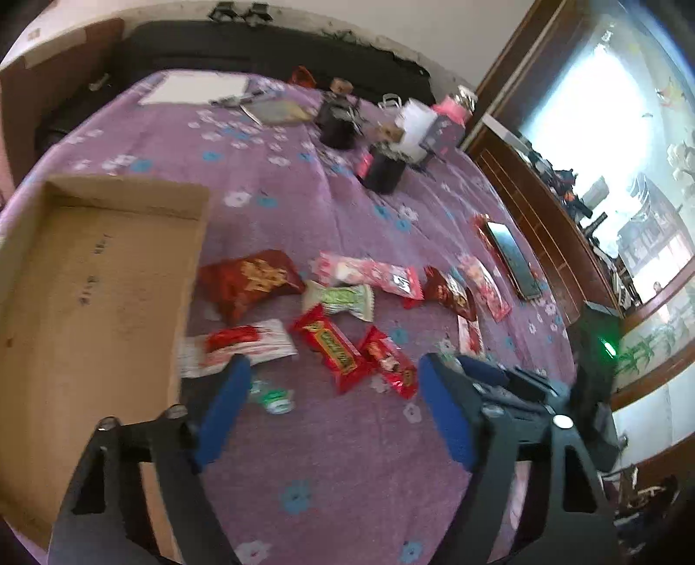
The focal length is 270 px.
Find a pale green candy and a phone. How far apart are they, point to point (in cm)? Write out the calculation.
Pale green candy: pixel (341, 299), depth ≈ 21.5 cm
Phone: pixel (513, 257), depth ≈ 39.2 cm
Offset in the image plane ≈ 31.2 cm
Depth offset = 39.2 - 21.5 = 17.7 cm
Straight-line distance = √(offset in the image plane² + depth offset²) = √(31.2² + 17.7²) = 35.9 cm
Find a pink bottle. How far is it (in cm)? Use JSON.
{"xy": [450, 120], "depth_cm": 36.3}
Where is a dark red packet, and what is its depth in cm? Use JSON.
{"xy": [250, 280], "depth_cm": 18.7}
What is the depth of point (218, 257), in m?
0.205
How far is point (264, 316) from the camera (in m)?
0.195
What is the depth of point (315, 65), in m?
1.007
